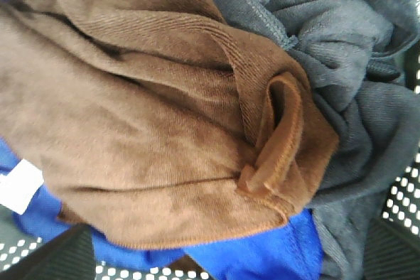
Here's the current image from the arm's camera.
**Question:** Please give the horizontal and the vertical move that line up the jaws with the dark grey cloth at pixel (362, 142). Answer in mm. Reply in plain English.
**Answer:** Centering the claw on the dark grey cloth at pixel (362, 142) means moving it 84 mm to the right and 4 mm up.

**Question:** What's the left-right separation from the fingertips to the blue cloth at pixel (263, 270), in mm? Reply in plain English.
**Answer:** With respect to the gripper tips, the lateral displacement of the blue cloth at pixel (263, 270) is 28 mm to the right.

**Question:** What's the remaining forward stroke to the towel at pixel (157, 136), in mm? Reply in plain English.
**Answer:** Counting only the direction the gripper points, the towel at pixel (157, 136) is ahead of the jaw tips by 107 mm.

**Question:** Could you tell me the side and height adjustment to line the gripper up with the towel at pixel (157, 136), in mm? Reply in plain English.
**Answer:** The in-plane displacement between the gripper axis and the towel at pixel (157, 136) amounts to 41 mm to the left and 6 mm up.

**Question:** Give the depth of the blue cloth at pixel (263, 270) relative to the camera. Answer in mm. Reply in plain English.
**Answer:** The camera's distance to the blue cloth at pixel (263, 270) comes out to 246 mm.

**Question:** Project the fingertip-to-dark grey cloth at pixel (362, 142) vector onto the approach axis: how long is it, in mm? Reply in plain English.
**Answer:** The forward distance from the fingertips along the gripper's pointing direction to the dark grey cloth at pixel (362, 142) is 98 mm.

